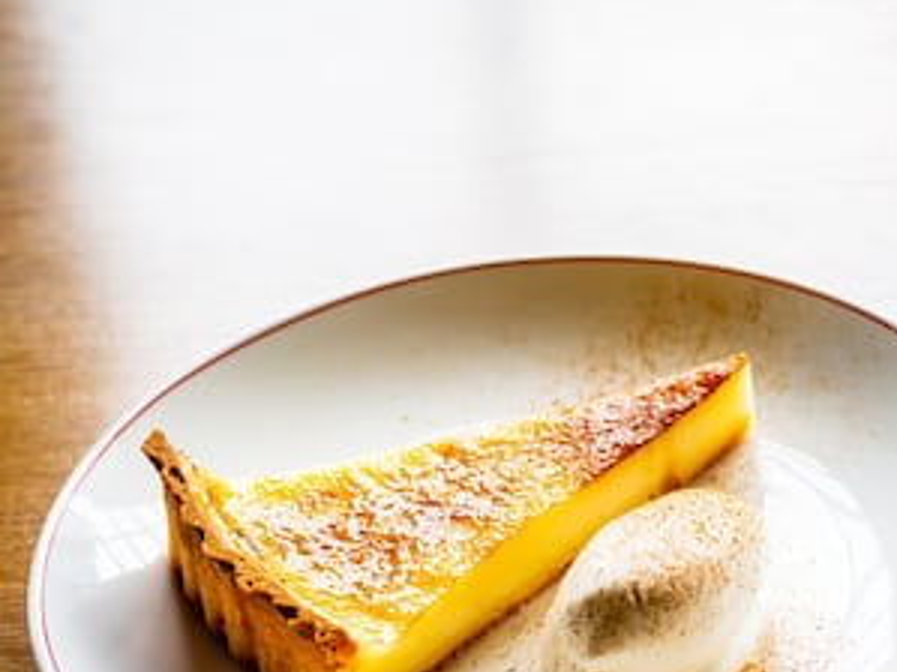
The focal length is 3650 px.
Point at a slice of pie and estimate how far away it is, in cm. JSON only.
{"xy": [427, 535], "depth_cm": 81.6}
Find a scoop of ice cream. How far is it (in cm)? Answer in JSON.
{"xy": [652, 601], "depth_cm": 77.7}
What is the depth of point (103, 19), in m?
1.11
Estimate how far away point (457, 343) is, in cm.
90.2
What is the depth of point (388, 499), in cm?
82.8
